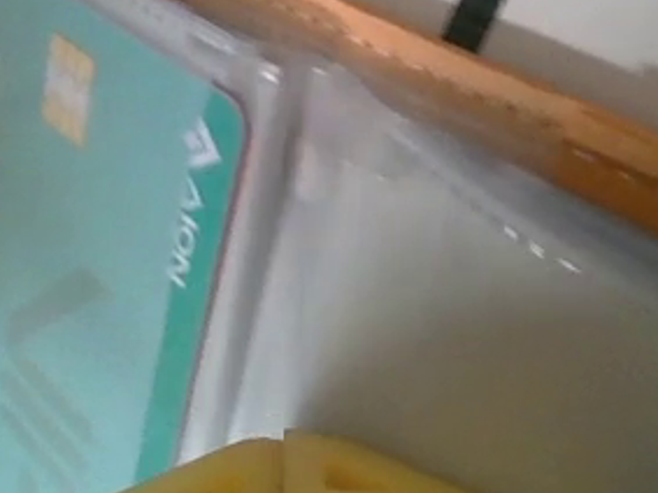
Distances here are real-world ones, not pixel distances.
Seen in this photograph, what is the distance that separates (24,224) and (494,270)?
0.211 ft

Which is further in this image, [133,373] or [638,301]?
[133,373]

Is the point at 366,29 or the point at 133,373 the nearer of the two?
the point at 366,29

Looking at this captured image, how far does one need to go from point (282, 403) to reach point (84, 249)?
3.0 centimetres

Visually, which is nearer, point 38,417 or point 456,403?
point 456,403

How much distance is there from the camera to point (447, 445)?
8.4cm

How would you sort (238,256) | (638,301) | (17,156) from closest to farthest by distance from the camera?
(638,301)
(238,256)
(17,156)

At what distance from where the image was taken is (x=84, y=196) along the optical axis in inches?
4.09

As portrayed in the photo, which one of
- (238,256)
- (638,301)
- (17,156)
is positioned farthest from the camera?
(17,156)

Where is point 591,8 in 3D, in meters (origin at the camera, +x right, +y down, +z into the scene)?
(0.020, -0.018, 0.070)

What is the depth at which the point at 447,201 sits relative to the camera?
0.253 ft

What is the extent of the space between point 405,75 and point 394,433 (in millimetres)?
33

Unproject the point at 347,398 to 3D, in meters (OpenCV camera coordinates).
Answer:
(0.002, 0.014, 0.089)

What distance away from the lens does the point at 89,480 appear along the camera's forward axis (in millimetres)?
119

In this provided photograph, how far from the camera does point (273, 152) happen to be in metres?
0.085

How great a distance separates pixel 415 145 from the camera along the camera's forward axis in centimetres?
7.8

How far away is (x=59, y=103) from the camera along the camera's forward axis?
10.3 cm

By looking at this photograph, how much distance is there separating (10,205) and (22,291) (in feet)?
0.038

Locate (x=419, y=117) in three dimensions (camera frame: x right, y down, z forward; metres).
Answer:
(0.008, -0.011, 0.079)

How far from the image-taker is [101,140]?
0.099 metres

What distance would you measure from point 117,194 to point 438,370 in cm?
4.1

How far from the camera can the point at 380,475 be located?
0.272ft

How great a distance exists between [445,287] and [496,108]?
0.016m
